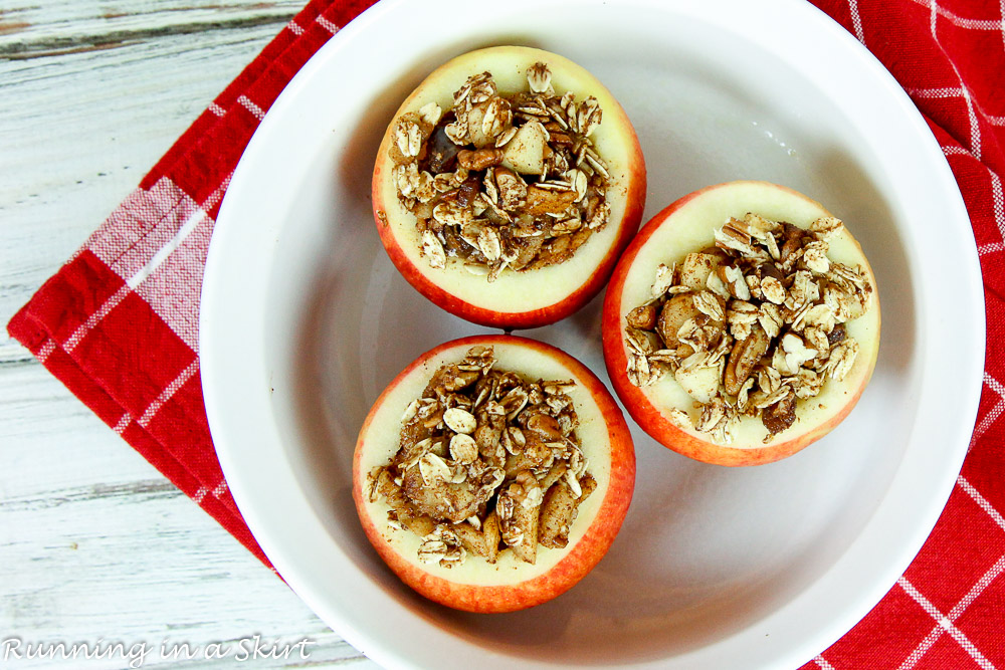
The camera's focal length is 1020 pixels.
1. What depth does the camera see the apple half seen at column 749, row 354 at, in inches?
approx. 10.9 in
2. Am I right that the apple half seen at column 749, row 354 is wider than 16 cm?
no
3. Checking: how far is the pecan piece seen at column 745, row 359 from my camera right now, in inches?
approx. 10.9 in
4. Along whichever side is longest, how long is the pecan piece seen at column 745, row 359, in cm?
approx. 2.0 cm
